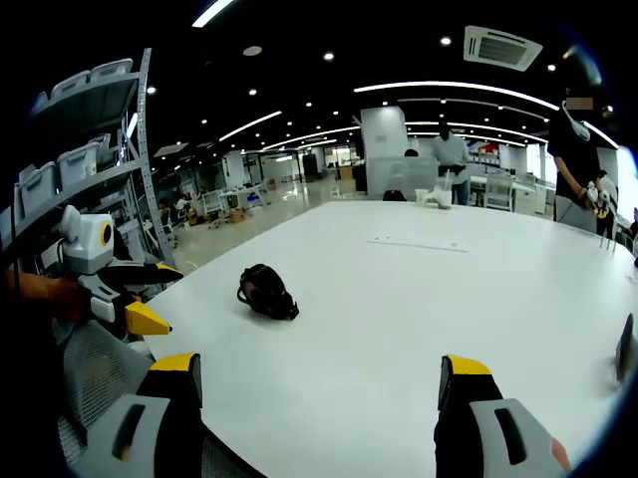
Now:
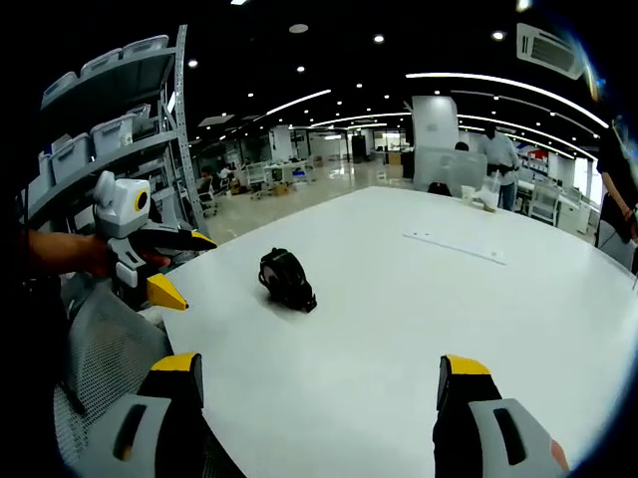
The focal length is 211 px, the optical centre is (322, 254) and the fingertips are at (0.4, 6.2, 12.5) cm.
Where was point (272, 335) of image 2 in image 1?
[259, 346]
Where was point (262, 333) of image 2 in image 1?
[249, 346]
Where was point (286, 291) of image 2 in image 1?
[269, 301]
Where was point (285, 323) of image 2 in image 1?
[271, 333]
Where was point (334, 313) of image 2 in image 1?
[317, 320]
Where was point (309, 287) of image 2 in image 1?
[289, 296]
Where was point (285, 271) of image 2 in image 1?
[266, 283]
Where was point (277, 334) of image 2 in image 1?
[264, 345]
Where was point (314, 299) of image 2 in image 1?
[296, 306]
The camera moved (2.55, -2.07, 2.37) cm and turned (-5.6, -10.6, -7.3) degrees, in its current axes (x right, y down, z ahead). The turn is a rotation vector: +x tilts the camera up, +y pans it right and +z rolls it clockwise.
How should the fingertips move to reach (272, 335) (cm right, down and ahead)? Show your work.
Match in image 1: (259, 346)
Lens distortion: too large to triangulate
Depth by eye ≈ 28.8 cm
Right of the camera ≈ -7.3 cm
Down from the camera ≈ 11.8 cm
Offset = (right, down, depth) - fingertips = (-7.3, 11.8, 28.8) - (0.4, 6.2, 12.5) = (-7.7, 5.6, 16.3) cm
Between the fingers? no
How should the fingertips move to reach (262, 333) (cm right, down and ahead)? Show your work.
Match in image 1: (249, 346)
Lens distortion: too large to triangulate
Depth by eye ≈ 29.3 cm
Right of the camera ≈ -9.0 cm
Down from the camera ≈ 11.8 cm
Offset = (right, down, depth) - fingertips = (-9.0, 11.8, 29.3) - (0.4, 6.2, 12.5) = (-9.4, 5.6, 16.8) cm
Between the fingers? no
